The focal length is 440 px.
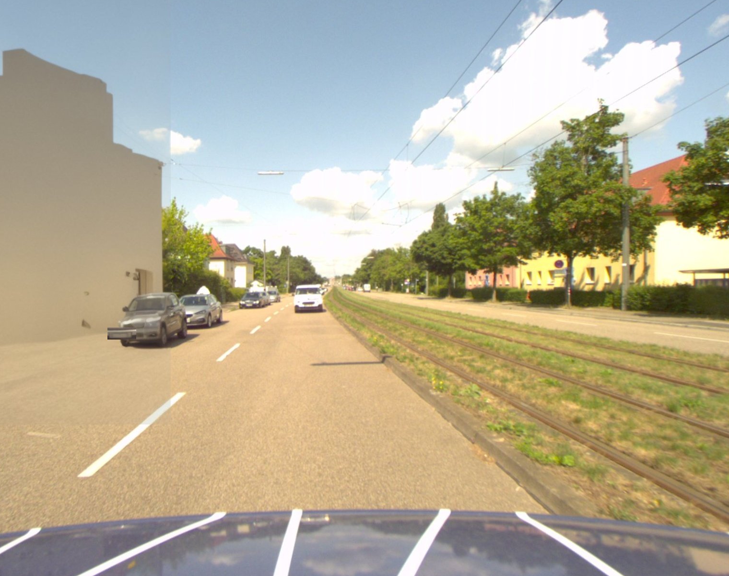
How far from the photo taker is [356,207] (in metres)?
26.8

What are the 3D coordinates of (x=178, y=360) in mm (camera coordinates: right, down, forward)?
(-4643, 1790, 10098)

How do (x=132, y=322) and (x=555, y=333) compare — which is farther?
(x=555, y=333)

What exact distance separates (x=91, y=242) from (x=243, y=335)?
53.2 feet

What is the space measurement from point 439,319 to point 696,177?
1186cm

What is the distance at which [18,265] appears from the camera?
1777cm

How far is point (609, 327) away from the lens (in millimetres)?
21882

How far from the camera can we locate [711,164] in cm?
2013

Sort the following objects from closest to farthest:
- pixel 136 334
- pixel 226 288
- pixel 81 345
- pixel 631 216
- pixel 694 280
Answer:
pixel 136 334 → pixel 81 345 → pixel 631 216 → pixel 694 280 → pixel 226 288

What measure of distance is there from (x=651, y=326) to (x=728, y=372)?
48.8ft

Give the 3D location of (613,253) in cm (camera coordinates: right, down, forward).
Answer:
(1897, -265, 3799)

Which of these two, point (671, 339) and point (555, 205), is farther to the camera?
point (555, 205)

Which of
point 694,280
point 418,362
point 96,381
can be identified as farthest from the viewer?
point 694,280

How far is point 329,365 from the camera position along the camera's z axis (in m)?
9.59

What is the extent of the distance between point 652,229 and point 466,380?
27091mm

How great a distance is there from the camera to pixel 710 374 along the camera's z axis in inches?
356

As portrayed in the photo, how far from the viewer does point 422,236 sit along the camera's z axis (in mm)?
63186

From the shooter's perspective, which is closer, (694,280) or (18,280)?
(18,280)

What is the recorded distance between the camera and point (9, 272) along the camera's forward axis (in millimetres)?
16329

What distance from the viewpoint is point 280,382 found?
25.0 ft

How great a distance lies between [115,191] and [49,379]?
37.4 meters

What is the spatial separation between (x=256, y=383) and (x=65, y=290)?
66.8ft

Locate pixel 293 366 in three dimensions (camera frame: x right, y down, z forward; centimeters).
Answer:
(-162, 168, 921)
